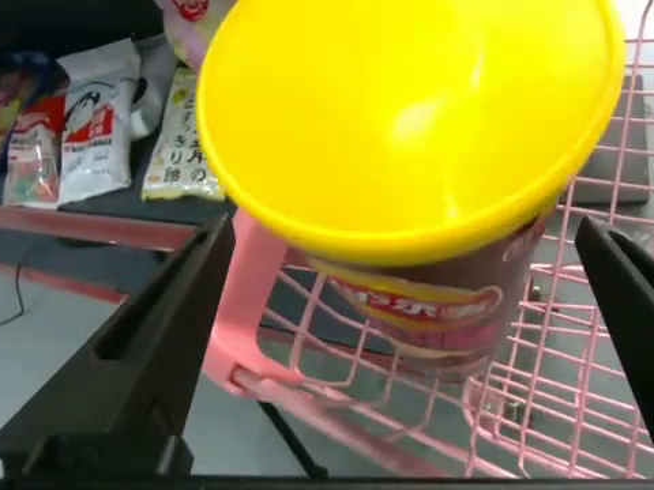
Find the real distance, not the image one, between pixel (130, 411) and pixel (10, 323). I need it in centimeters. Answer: approximately 164.3 centimeters
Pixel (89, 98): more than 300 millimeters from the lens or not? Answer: yes
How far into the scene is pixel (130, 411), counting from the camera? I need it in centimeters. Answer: approximately 6.9 centimeters
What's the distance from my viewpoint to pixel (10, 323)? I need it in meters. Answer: approximately 1.423 meters
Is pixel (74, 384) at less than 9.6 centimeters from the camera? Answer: yes
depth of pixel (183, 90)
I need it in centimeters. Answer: approximately 57.9 centimeters
